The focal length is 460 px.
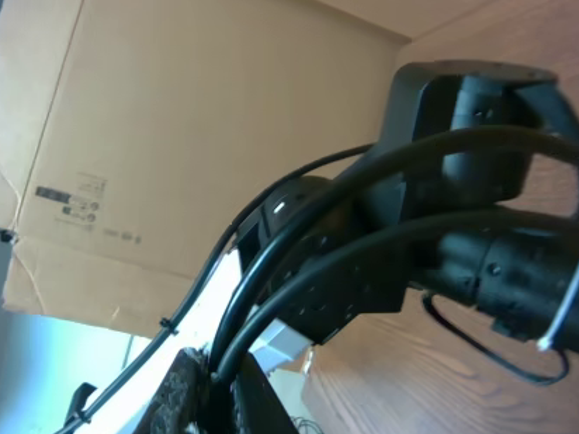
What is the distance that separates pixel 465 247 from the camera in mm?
244

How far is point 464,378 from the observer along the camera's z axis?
61.1 cm

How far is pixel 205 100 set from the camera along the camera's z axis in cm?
93.8

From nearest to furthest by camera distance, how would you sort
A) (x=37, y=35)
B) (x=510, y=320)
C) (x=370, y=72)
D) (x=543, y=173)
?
(x=510, y=320)
(x=543, y=173)
(x=37, y=35)
(x=370, y=72)

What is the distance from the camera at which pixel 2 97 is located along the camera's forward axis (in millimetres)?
823

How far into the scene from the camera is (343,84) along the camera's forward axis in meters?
1.021

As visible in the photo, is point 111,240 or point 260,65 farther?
point 260,65

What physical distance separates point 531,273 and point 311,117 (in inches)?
32.19

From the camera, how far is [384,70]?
1.046 meters

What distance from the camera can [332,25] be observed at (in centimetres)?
100.4

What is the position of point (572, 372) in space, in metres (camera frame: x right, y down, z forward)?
(0.272, 0.151, 0.485)

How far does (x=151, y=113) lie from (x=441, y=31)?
582 mm

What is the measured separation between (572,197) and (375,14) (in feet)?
1.834

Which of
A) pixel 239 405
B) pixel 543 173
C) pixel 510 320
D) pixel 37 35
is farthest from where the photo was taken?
pixel 37 35

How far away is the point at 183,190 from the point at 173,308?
25.2 centimetres

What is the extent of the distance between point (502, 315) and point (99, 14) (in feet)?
3.003

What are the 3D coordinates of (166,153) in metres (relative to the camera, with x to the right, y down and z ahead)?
(-0.257, -0.132, 0.923)

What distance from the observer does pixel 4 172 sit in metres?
0.832

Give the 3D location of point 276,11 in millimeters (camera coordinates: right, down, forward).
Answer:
(-30, -438, 966)

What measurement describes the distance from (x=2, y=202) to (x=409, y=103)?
0.873 metres

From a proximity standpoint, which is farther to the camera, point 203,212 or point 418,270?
point 203,212

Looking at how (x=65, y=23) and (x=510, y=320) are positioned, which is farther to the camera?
(x=65, y=23)

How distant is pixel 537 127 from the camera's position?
0.220 metres
